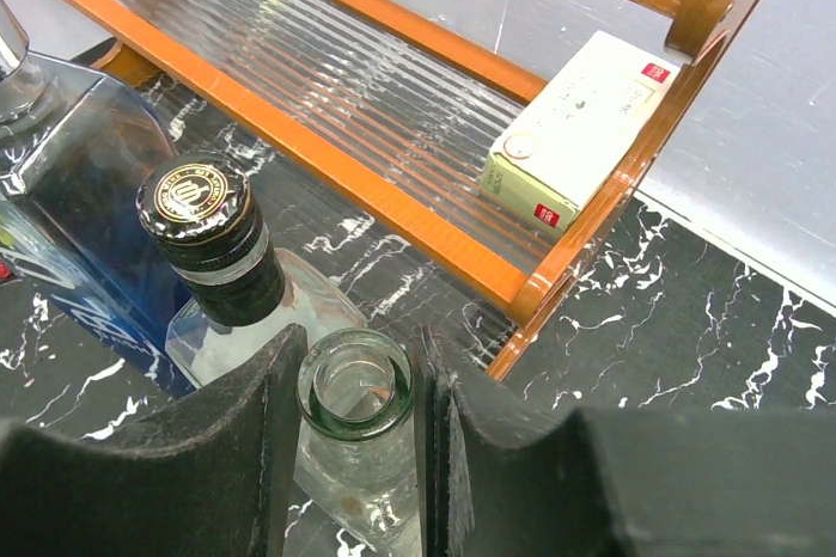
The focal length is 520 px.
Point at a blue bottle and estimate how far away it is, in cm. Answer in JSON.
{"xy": [24, 139], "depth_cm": 14.1}
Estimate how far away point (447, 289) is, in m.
0.426
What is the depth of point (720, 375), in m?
0.389
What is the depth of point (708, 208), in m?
0.455
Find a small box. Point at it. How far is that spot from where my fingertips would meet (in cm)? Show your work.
Where the fingertips would meet: pixel (362, 337), depth ≈ 14.9 cm
Small box: pixel (559, 150), depth ≈ 25.1 cm
Ahead = object depth - fingertip depth = 25.1 - 14.9 = 10.2 cm
Right of the fingertips ≈ 9.0 cm
Down from the fingertips ≈ -7.9 cm
Distance = √(ahead² + right² + down²) = √(10.2² + 9.0² + (-7.9)²) = 15.7 cm
